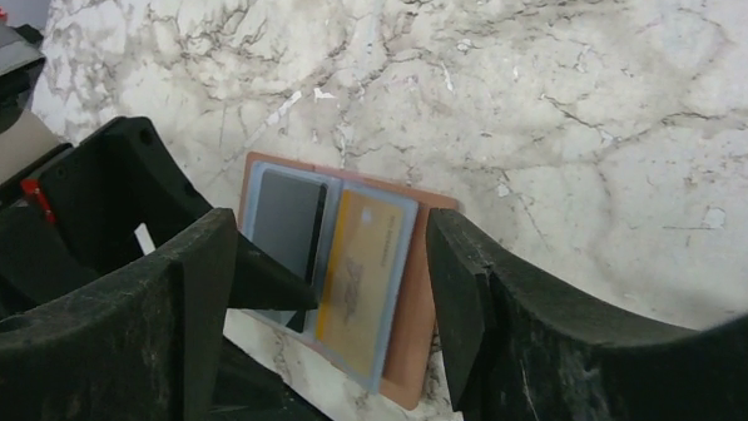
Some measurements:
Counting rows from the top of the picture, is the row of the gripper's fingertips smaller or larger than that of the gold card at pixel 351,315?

Smaller.

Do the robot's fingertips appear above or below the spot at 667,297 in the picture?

Above.

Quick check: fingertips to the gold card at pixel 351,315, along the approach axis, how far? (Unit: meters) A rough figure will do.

0.04 m.

